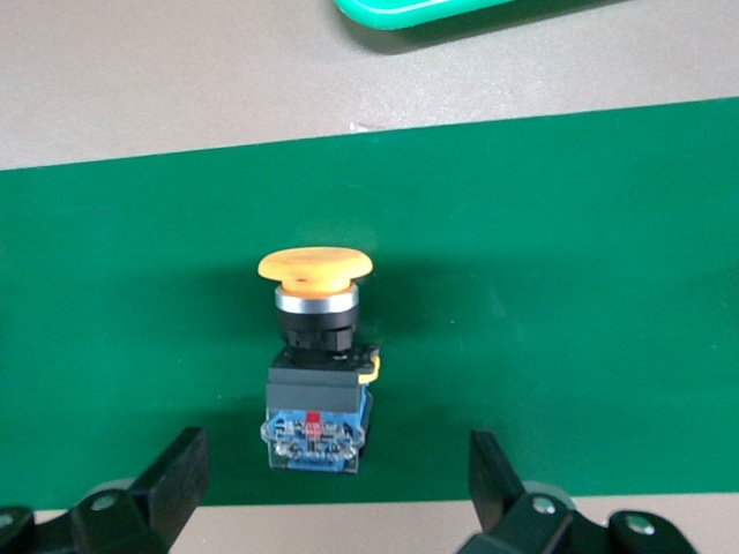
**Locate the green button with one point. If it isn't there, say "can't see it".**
can't see it

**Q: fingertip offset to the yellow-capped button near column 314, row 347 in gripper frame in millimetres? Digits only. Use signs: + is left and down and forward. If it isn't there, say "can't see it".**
8, -38, -11

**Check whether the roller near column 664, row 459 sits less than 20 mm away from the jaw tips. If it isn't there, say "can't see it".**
can't see it

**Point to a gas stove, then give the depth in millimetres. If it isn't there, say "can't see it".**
can't see it

